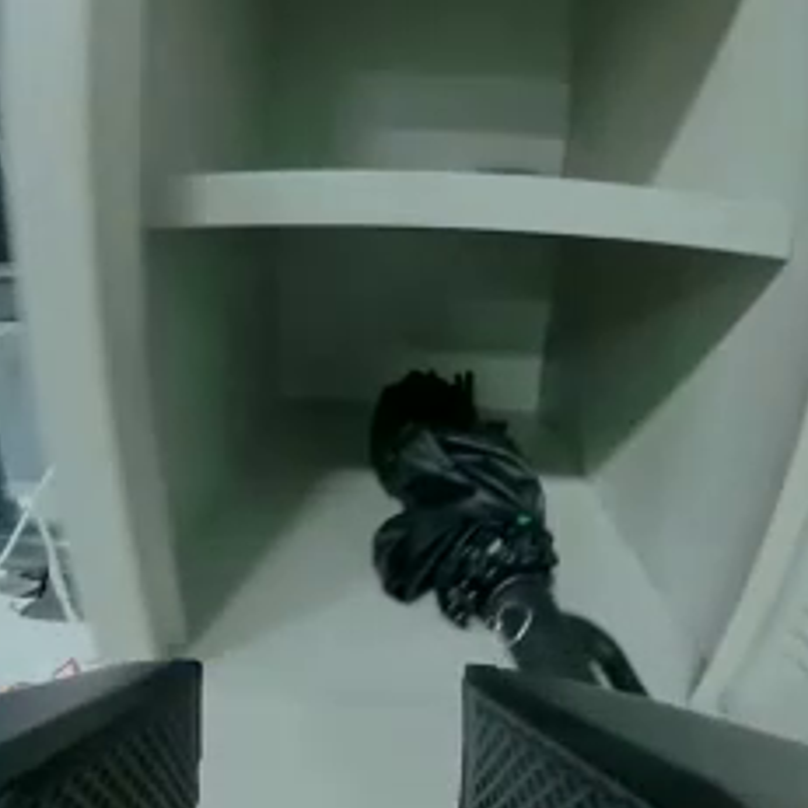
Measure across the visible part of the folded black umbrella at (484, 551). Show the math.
True span ≈ 9.0 cm
Endpoints: (394, 597), (548, 520)
Apparent span = √((548 − 394)² + (597 − 520)²) = 172 px
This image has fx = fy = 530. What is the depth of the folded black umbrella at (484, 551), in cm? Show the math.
Distance = focal length × true span ÷ apparent span = 530 × 9.0 ÷ 172 = 27.7 cm
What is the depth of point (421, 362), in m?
0.562
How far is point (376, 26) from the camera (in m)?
0.446
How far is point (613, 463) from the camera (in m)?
0.360
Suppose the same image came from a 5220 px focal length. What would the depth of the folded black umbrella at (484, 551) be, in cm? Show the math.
Distance = focal length × true span ÷ apparent span = 5220 × 9.0 ÷ 172 = 273.1 cm
